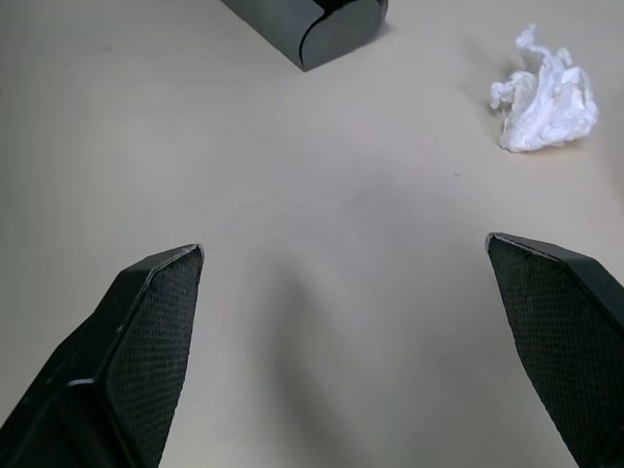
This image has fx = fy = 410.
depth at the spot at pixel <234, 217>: 0.174m
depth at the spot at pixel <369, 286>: 0.159m
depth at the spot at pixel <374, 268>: 0.164m
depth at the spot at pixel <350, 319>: 0.151m
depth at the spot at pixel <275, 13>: 0.226m
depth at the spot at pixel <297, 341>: 0.146m
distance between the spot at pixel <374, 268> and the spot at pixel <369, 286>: 0.009m
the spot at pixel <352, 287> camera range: 0.159m
